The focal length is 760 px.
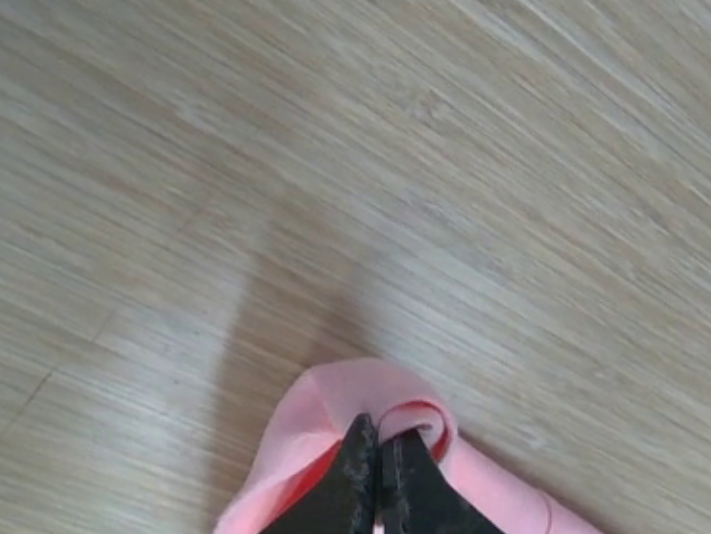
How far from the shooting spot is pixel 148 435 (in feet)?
0.754

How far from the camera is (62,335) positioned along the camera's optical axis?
0.215 m

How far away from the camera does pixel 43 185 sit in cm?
20.3

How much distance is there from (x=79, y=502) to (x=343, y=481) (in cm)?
15.7

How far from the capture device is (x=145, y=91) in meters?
0.201

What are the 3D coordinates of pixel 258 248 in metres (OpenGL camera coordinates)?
(-0.027, 0.005, -0.219)

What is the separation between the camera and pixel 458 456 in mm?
247

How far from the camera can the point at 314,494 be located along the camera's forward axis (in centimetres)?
10.1

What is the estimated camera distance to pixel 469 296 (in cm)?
23.8

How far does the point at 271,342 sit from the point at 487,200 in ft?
0.255

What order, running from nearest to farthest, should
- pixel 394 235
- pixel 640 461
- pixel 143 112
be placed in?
pixel 143 112
pixel 394 235
pixel 640 461

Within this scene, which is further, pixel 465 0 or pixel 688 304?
pixel 688 304

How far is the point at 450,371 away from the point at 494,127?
0.078 meters

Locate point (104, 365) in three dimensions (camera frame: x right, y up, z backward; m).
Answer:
(-0.072, -0.029, -0.221)

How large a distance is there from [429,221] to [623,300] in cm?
7.6

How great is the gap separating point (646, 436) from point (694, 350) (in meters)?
0.037

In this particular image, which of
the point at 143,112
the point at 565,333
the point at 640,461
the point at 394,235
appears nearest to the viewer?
the point at 143,112

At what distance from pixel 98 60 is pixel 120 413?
10.0 cm

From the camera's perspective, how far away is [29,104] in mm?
197

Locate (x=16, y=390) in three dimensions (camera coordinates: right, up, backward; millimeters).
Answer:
(-96, -36, -217)

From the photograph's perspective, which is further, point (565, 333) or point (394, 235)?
point (565, 333)

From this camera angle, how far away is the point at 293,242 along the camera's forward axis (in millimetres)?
221

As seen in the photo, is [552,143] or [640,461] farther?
[640,461]
